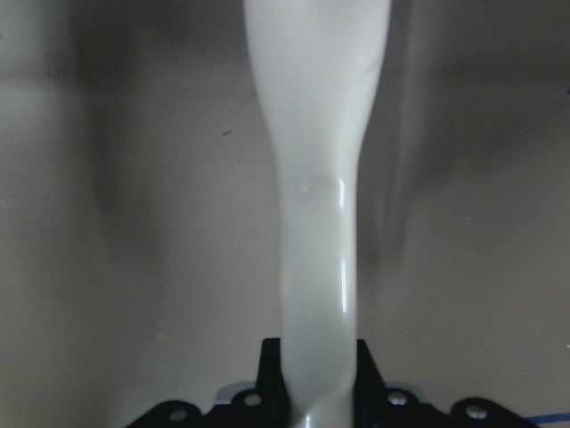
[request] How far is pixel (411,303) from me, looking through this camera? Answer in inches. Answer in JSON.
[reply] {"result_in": 9.7}
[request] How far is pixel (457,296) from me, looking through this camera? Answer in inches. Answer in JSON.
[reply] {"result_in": 9.7}
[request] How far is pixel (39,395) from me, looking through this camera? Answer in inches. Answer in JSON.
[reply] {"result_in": 10.3}
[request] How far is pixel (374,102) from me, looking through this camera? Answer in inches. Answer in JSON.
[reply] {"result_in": 7.5}
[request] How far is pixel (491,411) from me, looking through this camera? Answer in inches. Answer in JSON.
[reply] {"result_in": 4.1}
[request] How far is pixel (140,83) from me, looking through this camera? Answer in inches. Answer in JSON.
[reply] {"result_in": 7.1}
